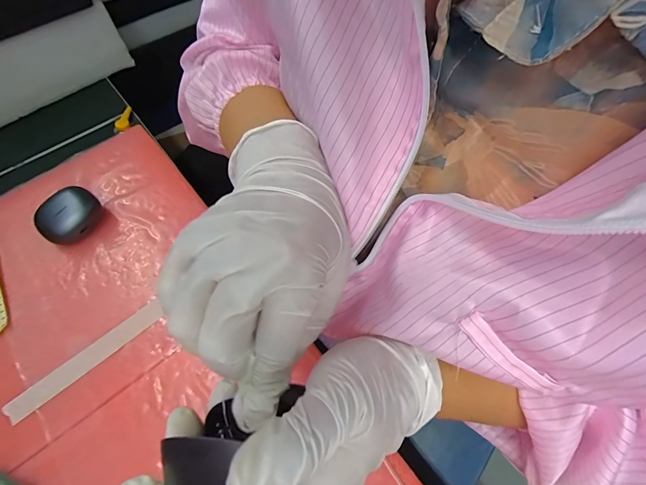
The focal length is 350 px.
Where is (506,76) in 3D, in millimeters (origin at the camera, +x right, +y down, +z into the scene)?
(74, -67, 140)

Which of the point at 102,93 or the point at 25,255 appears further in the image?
the point at 102,93

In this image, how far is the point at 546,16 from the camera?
0.369 feet

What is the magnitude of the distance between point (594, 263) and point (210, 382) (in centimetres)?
27.3

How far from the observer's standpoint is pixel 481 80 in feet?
0.47

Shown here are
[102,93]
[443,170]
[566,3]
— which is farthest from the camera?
[102,93]

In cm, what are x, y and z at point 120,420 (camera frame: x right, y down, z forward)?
(-15.9, 14.0, 27.2)

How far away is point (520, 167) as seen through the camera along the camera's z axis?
0.503 feet

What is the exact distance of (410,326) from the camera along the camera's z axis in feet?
0.54

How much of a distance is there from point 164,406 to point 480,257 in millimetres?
263

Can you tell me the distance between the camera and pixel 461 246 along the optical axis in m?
0.17

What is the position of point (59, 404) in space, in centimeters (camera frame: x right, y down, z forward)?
(-21.1, 13.0, 27.7)

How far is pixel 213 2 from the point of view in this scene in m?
0.28

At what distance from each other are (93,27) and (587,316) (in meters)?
0.55

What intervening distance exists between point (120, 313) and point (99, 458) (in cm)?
11.1

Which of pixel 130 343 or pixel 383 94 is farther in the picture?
pixel 130 343

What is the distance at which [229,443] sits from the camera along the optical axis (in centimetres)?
11.8

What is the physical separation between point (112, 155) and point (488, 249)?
409 mm

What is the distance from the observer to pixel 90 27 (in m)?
0.41

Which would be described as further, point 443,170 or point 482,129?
point 443,170

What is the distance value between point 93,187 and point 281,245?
1.085ft

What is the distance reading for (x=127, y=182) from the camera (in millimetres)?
378

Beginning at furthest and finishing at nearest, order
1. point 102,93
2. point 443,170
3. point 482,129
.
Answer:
1. point 102,93
2. point 443,170
3. point 482,129
